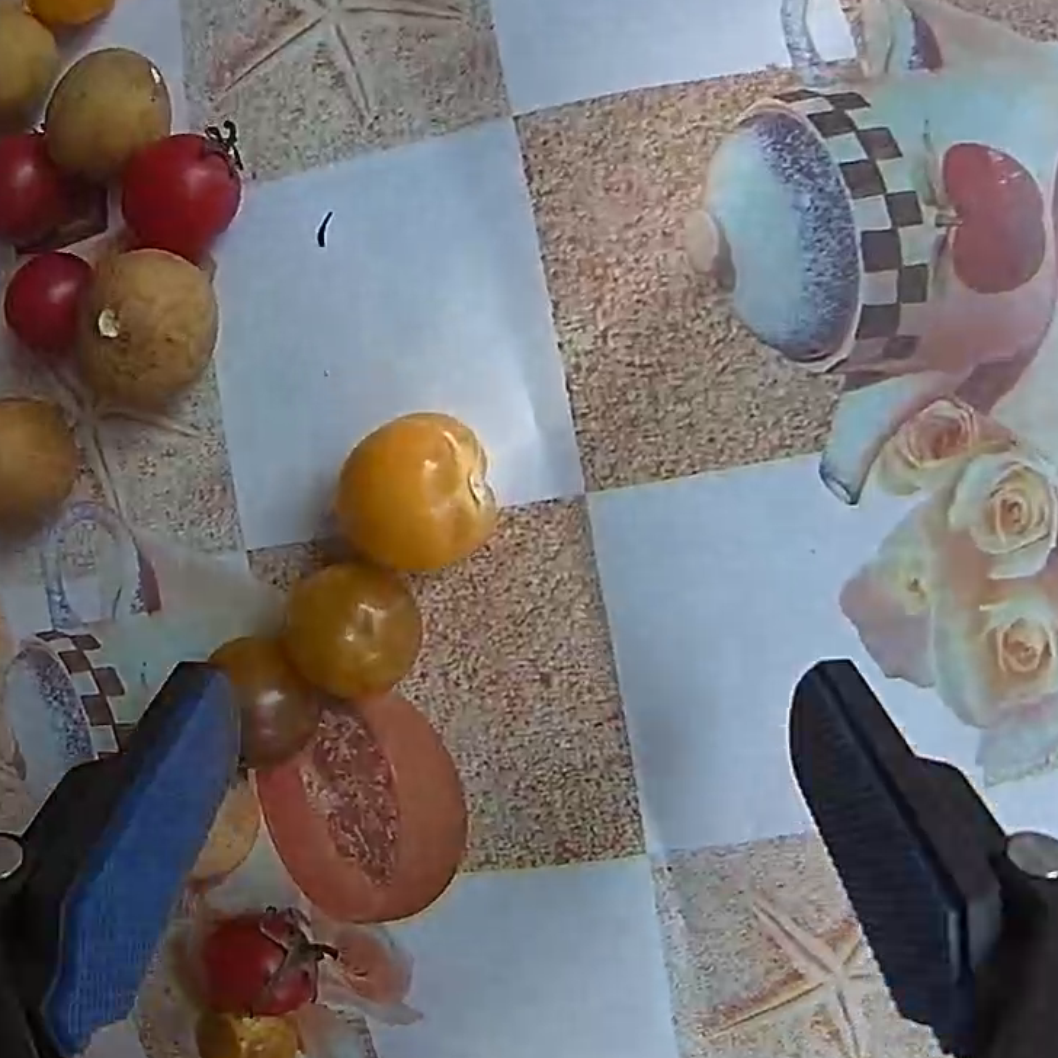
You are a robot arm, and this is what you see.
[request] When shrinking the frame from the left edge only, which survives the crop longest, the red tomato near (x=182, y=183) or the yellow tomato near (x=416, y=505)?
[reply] the yellow tomato
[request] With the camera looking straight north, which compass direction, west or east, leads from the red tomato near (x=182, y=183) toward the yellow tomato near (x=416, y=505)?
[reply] east
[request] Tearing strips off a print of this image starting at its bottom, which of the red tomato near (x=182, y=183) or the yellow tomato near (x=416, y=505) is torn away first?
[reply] the yellow tomato
